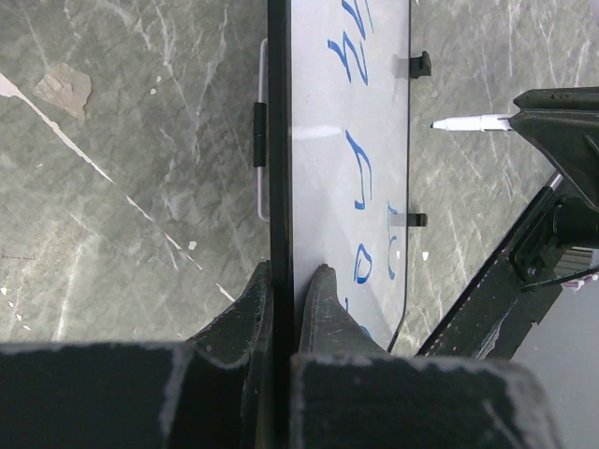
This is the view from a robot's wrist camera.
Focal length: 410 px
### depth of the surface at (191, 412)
3.8cm

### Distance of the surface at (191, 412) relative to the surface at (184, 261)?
29.8cm

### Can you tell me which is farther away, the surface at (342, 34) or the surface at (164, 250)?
the surface at (164, 250)

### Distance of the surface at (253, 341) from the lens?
8.0cm

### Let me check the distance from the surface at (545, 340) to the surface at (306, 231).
53.6cm

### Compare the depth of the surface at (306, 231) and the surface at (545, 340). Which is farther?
the surface at (545, 340)

